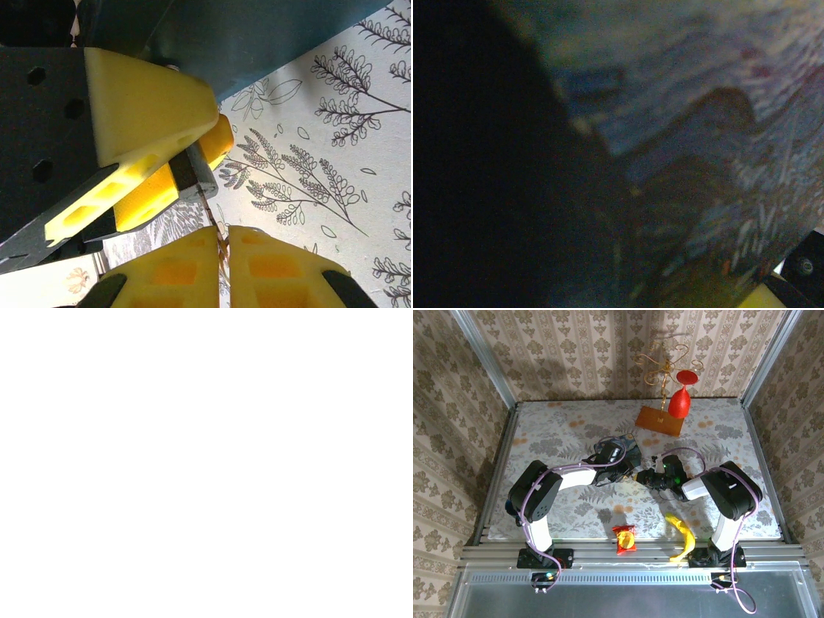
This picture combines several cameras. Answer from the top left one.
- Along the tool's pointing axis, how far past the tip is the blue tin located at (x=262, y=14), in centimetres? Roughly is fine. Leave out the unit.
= 2
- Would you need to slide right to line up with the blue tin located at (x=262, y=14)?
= yes
